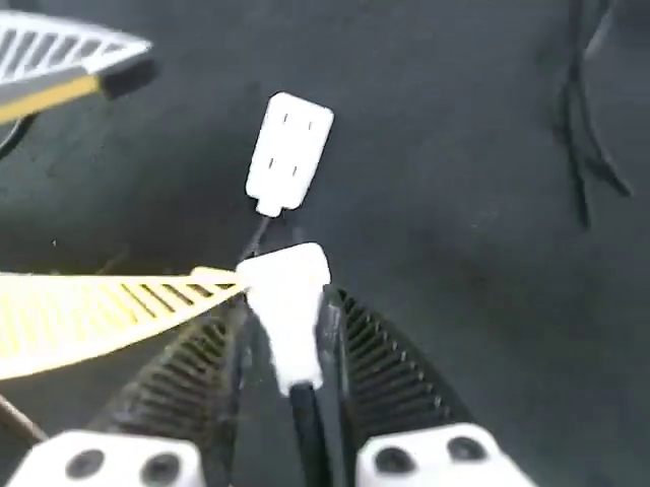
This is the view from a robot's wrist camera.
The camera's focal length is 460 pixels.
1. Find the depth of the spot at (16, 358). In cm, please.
10.4 centimetres
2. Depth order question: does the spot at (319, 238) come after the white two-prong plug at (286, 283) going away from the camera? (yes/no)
yes
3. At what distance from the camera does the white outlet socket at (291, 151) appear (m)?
0.228 metres
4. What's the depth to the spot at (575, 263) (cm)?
26.9 centimetres
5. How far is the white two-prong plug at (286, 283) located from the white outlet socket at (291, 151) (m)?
0.116 metres
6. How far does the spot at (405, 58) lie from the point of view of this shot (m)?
0.237 metres
